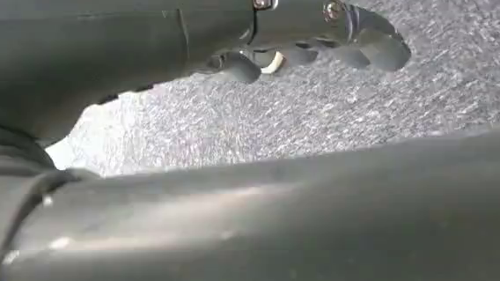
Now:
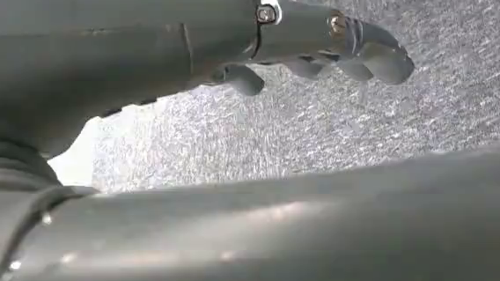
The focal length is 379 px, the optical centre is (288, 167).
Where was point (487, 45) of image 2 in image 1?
[433, 26]
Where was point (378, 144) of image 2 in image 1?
[344, 130]
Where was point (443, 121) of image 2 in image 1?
[401, 100]
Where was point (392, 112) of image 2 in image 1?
[353, 98]
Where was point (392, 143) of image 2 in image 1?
[356, 127]
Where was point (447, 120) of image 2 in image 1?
[405, 99]
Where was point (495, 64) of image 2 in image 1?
[441, 42]
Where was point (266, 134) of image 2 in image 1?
[237, 134]
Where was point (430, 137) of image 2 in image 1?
[391, 117]
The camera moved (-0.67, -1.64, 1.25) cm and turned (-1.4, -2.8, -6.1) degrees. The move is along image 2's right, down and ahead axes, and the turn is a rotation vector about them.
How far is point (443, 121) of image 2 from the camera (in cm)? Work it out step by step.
Same point in image 1: (401, 100)
Lens distortion: small
With the camera's turn undone = (401, 100) rotated by (1.4, 2.8, 6.1) degrees = (429, 103)
Disparity in y = 103 - 121 = -18 px
Pixels from centre = 103 - 167 = -64 px
Depth = (focal length * move down - pixels from centre * move ahead) / disparity = (379 * (-1.64) - (-64) * 1.25) / (-18) = (-621.56 - (-80)) / (-18) = -541.56 / (-18) = 30.1 cm
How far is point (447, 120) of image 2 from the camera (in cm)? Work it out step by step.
Same point in image 1: (405, 99)
Lens distortion: small
With the camera's turn undone = (405, 99) rotated by (1.4, 2.8, 6.1) degrees = (433, 102)
Disparity in y = 102 - 120 = -18 px
Pixels from centre = 102 - 167 = -65 px
Depth = (focal length * move down - pixels from centre * move ahead) / disparity = (379 * (-1.64) - (-65) * 1.25) / (-18) = (-621.56 - (-81.25)) / (-18) = -540.31 / (-18) = 30.0 cm
